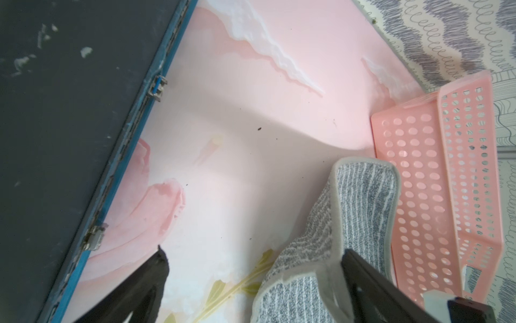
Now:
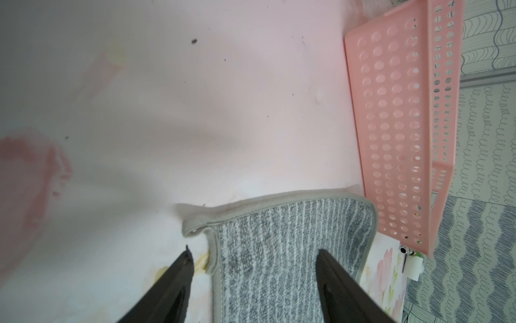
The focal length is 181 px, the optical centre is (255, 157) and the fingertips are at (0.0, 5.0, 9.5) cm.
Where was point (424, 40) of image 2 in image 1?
[438, 131]
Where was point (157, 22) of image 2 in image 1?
[241, 119]
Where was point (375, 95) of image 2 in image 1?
[399, 166]
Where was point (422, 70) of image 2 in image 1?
[439, 153]
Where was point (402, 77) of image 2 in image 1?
[422, 156]
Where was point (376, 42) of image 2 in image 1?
[398, 125]
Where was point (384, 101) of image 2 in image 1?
[407, 172]
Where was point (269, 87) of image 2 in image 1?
[306, 155]
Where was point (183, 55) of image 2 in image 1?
[253, 137]
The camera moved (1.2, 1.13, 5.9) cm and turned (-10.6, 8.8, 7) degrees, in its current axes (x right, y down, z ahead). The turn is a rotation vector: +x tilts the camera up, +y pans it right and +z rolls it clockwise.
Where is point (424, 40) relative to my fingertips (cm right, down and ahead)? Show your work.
Same point in image 1: (438, 131)
Lens distortion: small, but non-square pixels can throw off triangulation
Depth by eye ≈ 17.5 cm
Right of the camera ≈ 16.4 cm
Down from the camera ≈ -10.6 cm
From the fingertips = (right, down, depth) − fingertips = (16.4, -10.6, 17.5) − (0.0, 5.0, 9.5) = (16.4, -15.6, 8.0) cm
Between the fingers? no
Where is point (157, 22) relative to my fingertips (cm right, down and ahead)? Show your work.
Same point in image 1: (241, 119)
Lens distortion: small
With the camera's turn undone = (241, 119) rotated by (10.6, -8.8, -7) degrees = (204, 85)
Disparity in y = 85 − 22 = 63 px
Pixels from centre = 85 − 157 = -72 px
Depth = (focal length × move down − pixels from centre × move ahead) / disparity = (181 × 1.13 − (-72) × 5.9) / 63 = (204.53 − (-424.8)) / 63 = 629.33 / 63 = 10.0 cm
Right of the camera ≈ -5.4 cm
Down from the camera ≈ -7.0 cm
From the fingertips = (right, down, depth) − fingertips = (-5.4, -7.0, 10.0) − (0.0, 5.0, 9.5) = (-5.4, -12.0, 0.5) cm
Between the fingers? no
